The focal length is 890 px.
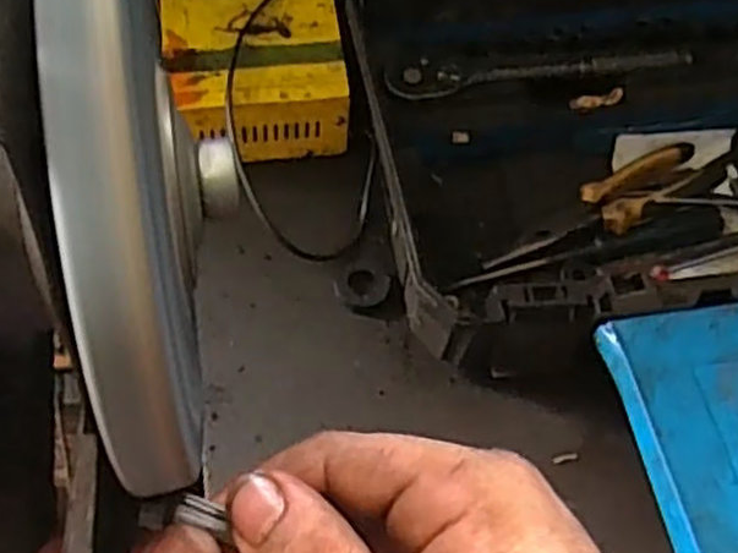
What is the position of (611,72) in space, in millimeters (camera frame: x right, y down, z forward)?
(193, -163, 714)

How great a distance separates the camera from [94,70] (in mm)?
143

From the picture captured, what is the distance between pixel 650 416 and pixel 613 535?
11.2 cm

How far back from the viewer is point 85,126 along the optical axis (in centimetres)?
14.2

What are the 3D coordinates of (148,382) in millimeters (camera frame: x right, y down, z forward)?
(-39, 19, 157)

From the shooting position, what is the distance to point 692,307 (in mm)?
574

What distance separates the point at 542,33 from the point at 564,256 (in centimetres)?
19.4

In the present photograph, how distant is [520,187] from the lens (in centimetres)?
71.4

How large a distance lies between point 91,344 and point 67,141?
34 mm

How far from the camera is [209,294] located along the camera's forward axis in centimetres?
64.7

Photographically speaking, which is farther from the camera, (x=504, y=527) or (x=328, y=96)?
(x=328, y=96)

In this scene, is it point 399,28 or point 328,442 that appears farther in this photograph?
point 399,28

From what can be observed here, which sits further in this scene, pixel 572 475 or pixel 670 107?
pixel 670 107

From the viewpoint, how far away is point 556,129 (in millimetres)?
715

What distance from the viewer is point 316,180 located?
2.292 ft

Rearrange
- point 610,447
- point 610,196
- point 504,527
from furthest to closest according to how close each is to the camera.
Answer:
point 610,196 → point 610,447 → point 504,527

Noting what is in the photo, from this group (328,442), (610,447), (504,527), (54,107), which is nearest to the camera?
(54,107)

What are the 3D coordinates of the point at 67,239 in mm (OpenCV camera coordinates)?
(-49, -6, 143)

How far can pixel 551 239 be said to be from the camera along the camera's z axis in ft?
2.170

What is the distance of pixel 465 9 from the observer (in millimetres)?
699

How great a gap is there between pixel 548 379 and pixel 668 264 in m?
0.136

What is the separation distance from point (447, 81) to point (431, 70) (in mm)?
17

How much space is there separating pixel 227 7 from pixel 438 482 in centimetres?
56.6
